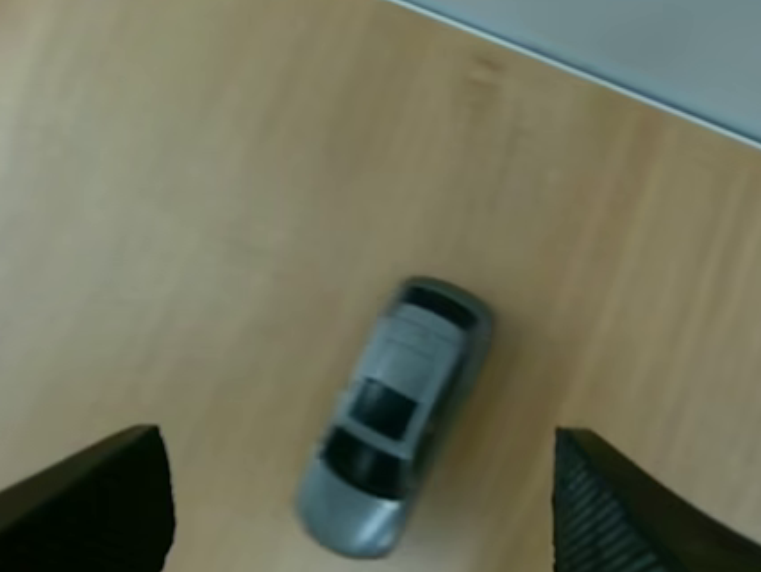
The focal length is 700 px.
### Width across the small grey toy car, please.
Around 2.5 cm.

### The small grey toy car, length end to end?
Around 6.6 cm.

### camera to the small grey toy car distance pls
Around 15.2 cm.

